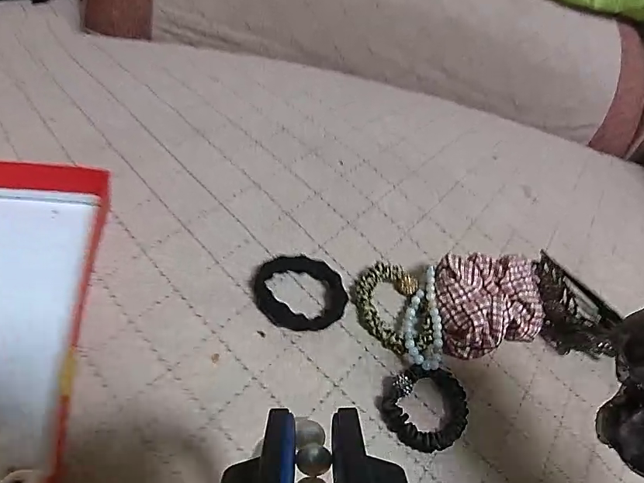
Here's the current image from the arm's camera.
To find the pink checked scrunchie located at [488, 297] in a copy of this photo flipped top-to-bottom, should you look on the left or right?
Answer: right
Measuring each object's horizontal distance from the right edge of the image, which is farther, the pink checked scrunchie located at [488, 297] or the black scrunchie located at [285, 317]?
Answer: the black scrunchie
